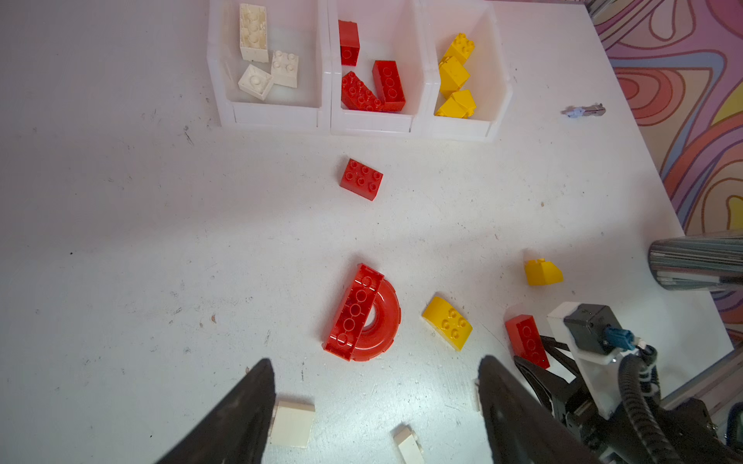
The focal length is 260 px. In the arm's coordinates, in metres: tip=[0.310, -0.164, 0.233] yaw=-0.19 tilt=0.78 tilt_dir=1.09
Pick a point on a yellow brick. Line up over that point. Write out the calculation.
Yellow brick: pixel (442, 316)
Going straight down, the gripper lands at: (320, 328)
Gap right in the picture ~ 0.146 m
Gap up in the picture ~ 0.011 m
Picture right, in the arm's axes = (cos(yaw), sin(yaw)) = (cos(-0.19), sin(-0.19)) = (0.982, -0.189)
Picture up, in the arm's axes = (-sin(yaw), cos(yaw)) = (0.189, 0.982)
Move = gap right * picture right + gap up * picture up = 0.146 * (0.982, -0.189) + 0.011 * (0.189, 0.982) = (0.145, -0.017) m
Target = tip + move = (0.310, -0.164) + (0.145, -0.017) = (0.455, -0.181) m
Distance to move = sqrt(0.145**2 + (-0.017)**2) = 0.146 m
Lined up before moving (within 0.02 m)? 0.146 >= 0.02, so no
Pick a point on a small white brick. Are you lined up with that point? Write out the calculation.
Small white brick: pixel (285, 63)
Going straight down, the gripper lands at: (320, 328)
Gap right in the picture ~ -0.064 m
Gap up in the picture ~ 0.305 m
Picture right, in the arm's axes = (cos(yaw), sin(yaw)) = (cos(-0.19), sin(-0.19)) = (0.982, -0.189)
Picture up, in the arm's axes = (-sin(yaw), cos(yaw)) = (0.189, 0.982)
Move = gap right * picture right + gap up * picture up = -0.064 * (0.982, -0.189) + 0.305 * (0.189, 0.982) = (-0.005, 0.312) m
Target = tip + move = (0.310, -0.164) + (-0.005, 0.312) = (0.305, 0.148) m
Distance to move = sqrt((-0.005)**2 + 0.312**2) = 0.312 m
Lined up (within 0.02 m)? 0.312 >= 0.02, so no
